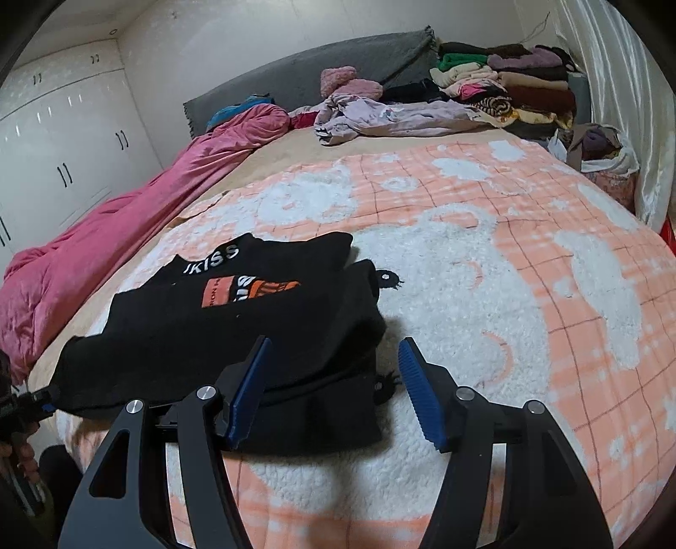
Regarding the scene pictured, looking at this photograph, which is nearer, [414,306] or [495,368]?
[495,368]

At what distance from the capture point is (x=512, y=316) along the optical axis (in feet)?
0.535

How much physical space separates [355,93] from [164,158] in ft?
7.424

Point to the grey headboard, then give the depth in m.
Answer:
(304,80), 1.535 m

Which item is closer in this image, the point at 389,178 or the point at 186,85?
the point at 389,178

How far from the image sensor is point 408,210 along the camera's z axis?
0.326 metres

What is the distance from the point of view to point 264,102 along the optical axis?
61.28 inches

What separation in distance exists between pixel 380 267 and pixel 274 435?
0.603ft

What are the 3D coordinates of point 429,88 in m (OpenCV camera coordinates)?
(0.636, -1.284, 1.327)

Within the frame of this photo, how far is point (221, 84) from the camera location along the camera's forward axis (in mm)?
1701

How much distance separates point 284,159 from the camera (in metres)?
0.800

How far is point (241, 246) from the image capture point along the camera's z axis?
33.7 cm

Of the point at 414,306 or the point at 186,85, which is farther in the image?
the point at 186,85

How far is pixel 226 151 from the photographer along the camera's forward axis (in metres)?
1.028

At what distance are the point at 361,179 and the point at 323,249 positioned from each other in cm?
25.1

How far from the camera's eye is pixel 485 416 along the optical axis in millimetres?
60

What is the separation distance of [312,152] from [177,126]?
7.537 ft

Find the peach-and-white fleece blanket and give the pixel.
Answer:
(528, 296)

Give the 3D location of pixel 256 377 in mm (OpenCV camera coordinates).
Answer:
(-30, 38, 91)
